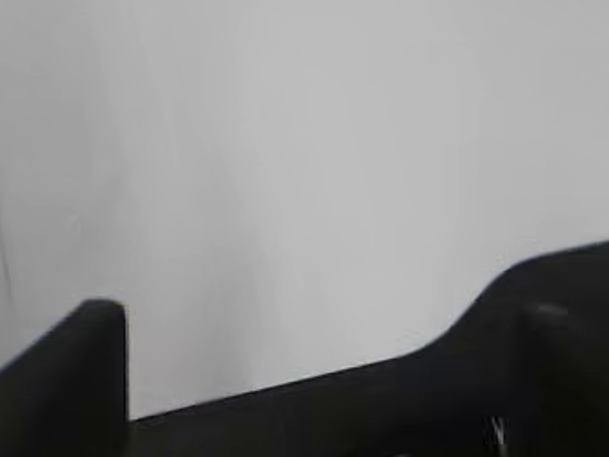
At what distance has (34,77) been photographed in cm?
35.2

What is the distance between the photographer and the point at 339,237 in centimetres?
34.5

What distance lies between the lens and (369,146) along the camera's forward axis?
35.2 centimetres

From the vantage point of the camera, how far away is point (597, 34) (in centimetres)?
36.2

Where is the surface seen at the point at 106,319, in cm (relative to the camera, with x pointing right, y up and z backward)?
(-2.4, -1.1, -10.9)

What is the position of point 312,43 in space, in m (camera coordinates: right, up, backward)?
(0.003, 0.076, -0.358)

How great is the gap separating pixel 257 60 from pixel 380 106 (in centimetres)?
5.4

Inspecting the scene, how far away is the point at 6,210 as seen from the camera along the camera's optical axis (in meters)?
0.342

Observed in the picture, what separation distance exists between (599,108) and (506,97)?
0.038 meters

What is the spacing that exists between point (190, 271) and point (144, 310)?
0.074ft

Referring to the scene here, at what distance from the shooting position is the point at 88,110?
0.350 meters

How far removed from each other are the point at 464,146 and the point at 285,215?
78 mm

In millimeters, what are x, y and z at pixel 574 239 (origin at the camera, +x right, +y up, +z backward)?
(106, -4, -348)

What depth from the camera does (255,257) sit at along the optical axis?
0.343 meters

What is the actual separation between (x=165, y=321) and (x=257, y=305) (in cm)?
3.5

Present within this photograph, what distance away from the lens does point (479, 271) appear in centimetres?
34.4

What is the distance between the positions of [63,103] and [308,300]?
0.125m

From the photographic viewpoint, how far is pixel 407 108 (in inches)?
13.97
